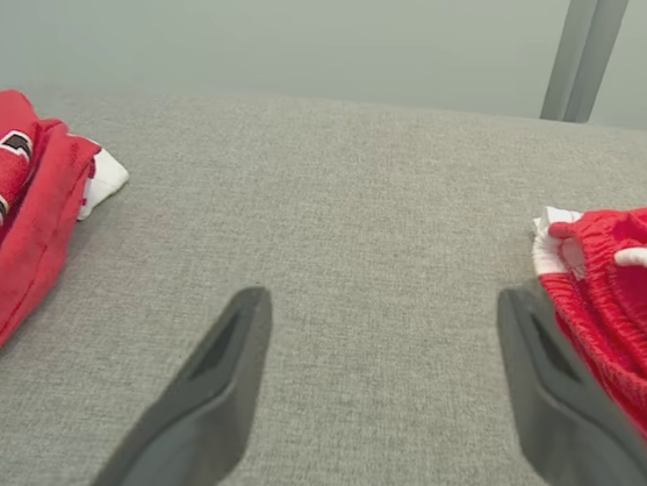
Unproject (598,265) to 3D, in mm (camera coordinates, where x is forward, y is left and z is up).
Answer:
(211, -107, -8)

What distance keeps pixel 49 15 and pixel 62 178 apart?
0.59 m

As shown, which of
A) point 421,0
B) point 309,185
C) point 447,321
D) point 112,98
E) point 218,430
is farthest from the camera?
point 421,0

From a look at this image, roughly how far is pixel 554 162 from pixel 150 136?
24.8 cm

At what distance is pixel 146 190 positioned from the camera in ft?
0.98

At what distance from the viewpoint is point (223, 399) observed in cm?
7.8

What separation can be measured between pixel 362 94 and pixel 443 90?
10.1cm

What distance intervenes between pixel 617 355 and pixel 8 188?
0.24 meters

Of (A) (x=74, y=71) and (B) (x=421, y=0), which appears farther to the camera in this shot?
(A) (x=74, y=71)

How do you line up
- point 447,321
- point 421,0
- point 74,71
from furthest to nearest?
1. point 74,71
2. point 421,0
3. point 447,321

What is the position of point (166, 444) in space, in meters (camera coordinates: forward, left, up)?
(0.071, 0.019, -0.025)

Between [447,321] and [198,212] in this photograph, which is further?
[198,212]

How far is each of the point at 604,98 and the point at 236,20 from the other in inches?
18.39

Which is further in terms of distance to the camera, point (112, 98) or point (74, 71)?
point (74, 71)

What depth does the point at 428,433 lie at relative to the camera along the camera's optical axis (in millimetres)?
185

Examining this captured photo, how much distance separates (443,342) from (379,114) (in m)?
0.23

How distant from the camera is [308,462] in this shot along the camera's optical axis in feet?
0.58

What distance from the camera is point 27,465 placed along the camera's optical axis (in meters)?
0.18

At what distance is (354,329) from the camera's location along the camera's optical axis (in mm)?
220

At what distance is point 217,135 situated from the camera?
1.176ft

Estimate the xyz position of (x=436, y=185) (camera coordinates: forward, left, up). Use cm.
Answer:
(31.0, -6.3, 3.2)

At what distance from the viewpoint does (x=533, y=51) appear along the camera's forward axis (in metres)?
0.67

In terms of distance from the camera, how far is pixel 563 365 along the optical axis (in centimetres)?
8.3
